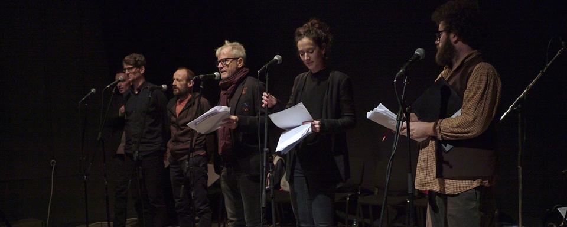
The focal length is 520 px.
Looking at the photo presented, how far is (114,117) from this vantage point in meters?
5.08

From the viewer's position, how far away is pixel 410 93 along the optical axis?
5223 mm

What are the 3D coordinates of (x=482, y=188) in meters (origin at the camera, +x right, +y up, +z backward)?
(0.87, -0.33, -2.27)

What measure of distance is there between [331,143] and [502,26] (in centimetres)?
283

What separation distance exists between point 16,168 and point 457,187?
4960 millimetres

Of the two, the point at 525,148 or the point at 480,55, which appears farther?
the point at 525,148

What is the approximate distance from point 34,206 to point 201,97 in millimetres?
2381

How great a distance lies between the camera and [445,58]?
7.97 ft

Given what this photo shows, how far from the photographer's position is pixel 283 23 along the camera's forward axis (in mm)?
5605

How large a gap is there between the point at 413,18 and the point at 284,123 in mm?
2738

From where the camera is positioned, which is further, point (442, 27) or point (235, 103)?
point (235, 103)

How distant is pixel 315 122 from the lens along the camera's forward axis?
278cm

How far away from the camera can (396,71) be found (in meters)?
5.28

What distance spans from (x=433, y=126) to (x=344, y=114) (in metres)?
0.68

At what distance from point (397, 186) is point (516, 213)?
1.13 meters

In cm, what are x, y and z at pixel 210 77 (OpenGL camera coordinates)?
(-51, 26, -368)

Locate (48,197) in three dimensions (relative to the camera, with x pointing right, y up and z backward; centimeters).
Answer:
(-261, -93, -579)

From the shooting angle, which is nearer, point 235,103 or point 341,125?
point 341,125

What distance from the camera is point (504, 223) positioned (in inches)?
190

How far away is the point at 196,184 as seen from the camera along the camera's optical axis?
4.58m

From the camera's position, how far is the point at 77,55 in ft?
19.2

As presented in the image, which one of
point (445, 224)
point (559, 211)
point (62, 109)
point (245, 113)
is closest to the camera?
point (445, 224)

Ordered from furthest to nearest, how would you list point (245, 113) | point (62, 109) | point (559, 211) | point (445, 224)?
point (62, 109) → point (559, 211) → point (245, 113) → point (445, 224)
